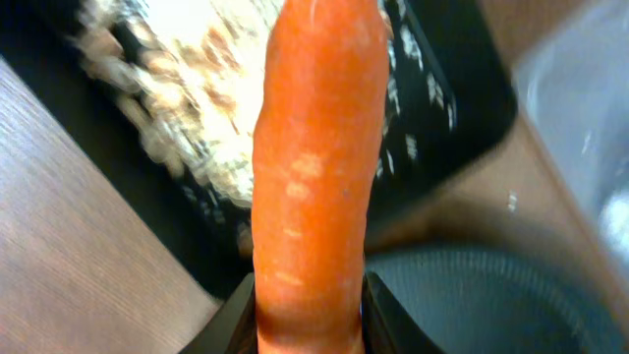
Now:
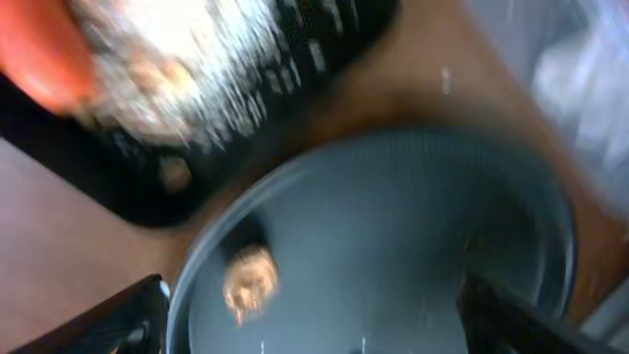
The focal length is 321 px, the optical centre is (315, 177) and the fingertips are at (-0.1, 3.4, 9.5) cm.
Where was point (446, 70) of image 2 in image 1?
[514, 192]
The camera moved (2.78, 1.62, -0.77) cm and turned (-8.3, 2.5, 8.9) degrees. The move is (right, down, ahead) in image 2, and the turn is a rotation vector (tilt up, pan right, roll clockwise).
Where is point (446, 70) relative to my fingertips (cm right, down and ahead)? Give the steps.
Same point in image 1: (514, 192)
Lens distortion: small
Without the rotation = (514, 192) rotated by (8.3, -2.5, -8.9) degrees = (493, 116)
Parallax in x = 493 - 446 = 47 px
Pixels from centre = 493 - 315 = 178 px
Depth = (focal length * move right - pixels from centre * move ahead) / parallax = (321 * 2.78 - 178 * (-0.77)) / 47 = (892.38 - (-137.06)) / 47 = 1029.44 / 47 = 21.9 cm
Right of the camera = (x - centre x) * depth / focal length = (446 - 315) * 21.9 / 321 = 8.9 cm
Down from the camera = (y - centre y) * depth / focal length = (70 - 177) * 21.9 / 321 = -7.3 cm
From the fingertips = (right, down, depth) - fingertips = (8.9, -7.3, 21.9) - (-0.1, 3.4, 9.5) = (9.0, -10.7, 12.4) cm
Between the fingers? no
